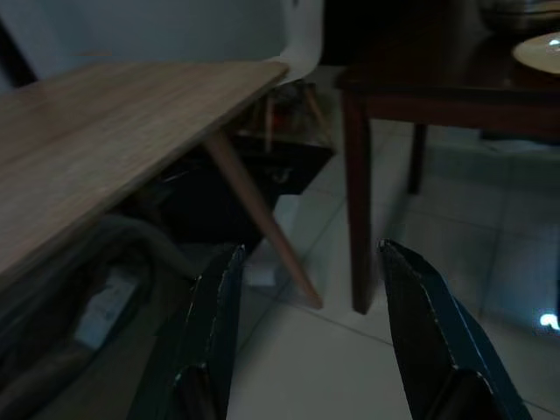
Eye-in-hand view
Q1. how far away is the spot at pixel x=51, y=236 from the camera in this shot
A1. about 39 cm

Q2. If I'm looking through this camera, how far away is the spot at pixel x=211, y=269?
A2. about 9 cm

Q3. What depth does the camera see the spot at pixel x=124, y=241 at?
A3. about 83 cm

